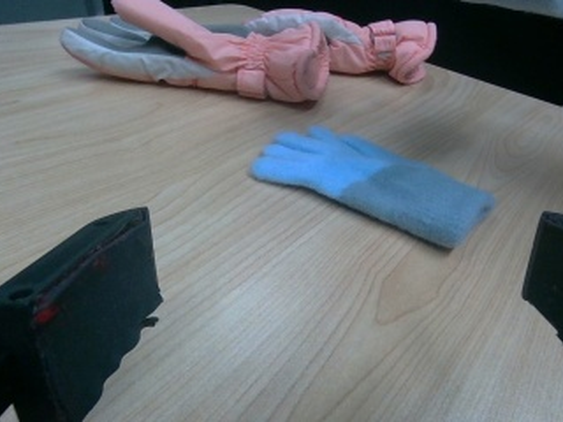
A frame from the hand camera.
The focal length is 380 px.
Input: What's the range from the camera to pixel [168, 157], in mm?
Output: 236 mm
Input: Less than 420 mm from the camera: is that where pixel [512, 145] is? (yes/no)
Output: yes
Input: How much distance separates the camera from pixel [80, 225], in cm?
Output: 18.3 cm
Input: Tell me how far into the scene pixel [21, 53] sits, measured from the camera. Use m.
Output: 0.352 m
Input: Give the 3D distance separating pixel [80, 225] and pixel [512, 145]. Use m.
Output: 0.307 m
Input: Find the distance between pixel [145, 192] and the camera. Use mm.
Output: 207 mm
